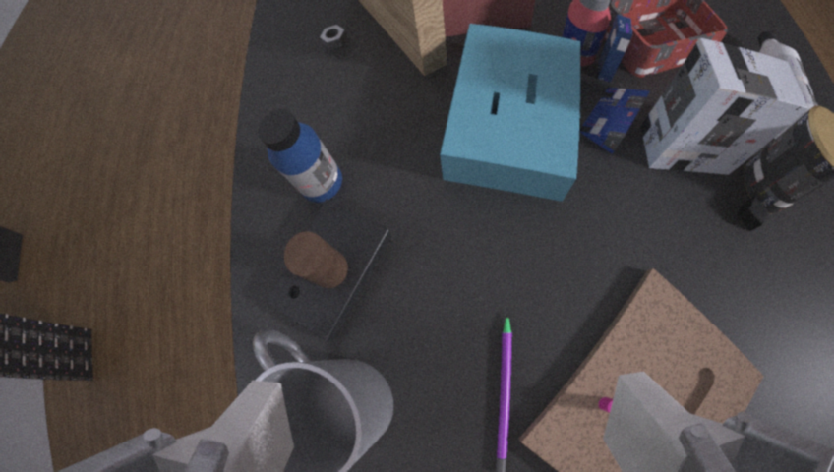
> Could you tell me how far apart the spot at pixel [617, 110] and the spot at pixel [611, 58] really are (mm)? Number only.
55
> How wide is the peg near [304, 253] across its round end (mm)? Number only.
33
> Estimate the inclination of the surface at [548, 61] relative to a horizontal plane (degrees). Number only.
0
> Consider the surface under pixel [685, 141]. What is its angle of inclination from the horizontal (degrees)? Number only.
90
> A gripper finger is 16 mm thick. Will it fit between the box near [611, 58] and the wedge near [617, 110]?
No.
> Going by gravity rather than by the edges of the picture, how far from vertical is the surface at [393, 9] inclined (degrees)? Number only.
1
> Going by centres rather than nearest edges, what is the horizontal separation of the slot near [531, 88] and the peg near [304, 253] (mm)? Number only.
230
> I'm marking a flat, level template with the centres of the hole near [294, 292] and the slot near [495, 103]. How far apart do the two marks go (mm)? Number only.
231
